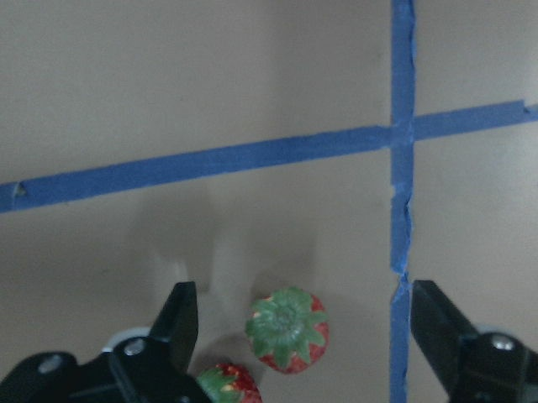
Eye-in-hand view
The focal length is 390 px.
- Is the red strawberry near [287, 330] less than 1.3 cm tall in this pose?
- no
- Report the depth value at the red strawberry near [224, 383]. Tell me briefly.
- The red strawberry near [224, 383] sits 15.2 cm from the camera.
